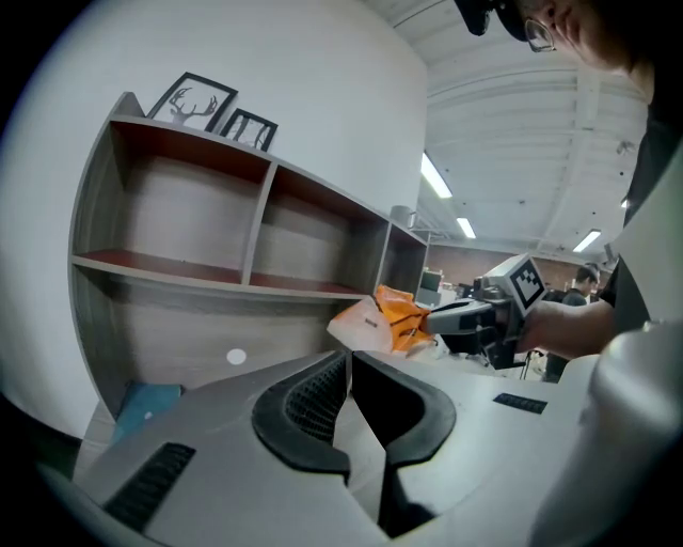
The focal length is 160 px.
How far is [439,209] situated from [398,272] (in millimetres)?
3651

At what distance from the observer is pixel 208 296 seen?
0.291m

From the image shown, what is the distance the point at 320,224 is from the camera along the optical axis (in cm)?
43.6

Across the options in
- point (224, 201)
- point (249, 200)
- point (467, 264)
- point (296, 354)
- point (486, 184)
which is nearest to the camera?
point (224, 201)

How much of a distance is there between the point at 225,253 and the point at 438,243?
18.506 ft

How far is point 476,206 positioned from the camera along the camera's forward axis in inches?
104.29

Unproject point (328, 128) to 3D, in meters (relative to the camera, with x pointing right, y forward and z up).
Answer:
(-0.050, 0.380, 0.427)

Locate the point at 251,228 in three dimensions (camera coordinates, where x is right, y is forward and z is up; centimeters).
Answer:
(-15.1, 23.3, 7.3)

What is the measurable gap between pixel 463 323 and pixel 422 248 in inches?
17.95

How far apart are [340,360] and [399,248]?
627 millimetres

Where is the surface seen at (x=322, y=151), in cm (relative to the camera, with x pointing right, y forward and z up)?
(-6.3, 39.0, 34.6)

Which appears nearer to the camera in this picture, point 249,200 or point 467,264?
point 249,200

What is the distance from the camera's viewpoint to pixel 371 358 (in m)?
0.095

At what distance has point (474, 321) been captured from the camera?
0.178 m

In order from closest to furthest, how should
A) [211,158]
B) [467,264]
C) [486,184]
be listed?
[211,158] < [486,184] < [467,264]

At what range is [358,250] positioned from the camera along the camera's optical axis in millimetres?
489

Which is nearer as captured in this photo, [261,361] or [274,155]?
[274,155]

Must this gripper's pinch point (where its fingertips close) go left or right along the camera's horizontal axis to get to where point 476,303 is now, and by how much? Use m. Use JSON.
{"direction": "right", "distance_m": 0.186}

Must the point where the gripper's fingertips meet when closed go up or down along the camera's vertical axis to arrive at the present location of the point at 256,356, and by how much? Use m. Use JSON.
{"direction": "down", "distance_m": 0.172}

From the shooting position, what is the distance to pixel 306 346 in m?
0.475

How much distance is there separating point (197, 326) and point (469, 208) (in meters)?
4.229

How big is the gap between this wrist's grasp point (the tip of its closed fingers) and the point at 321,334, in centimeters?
42.9

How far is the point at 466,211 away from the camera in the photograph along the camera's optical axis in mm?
2970

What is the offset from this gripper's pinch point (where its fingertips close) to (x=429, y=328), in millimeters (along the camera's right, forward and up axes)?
(109, 93, -23)

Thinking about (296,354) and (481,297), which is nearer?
(481,297)

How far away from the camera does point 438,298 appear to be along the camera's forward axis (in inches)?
92.67

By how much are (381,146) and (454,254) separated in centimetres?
528.2
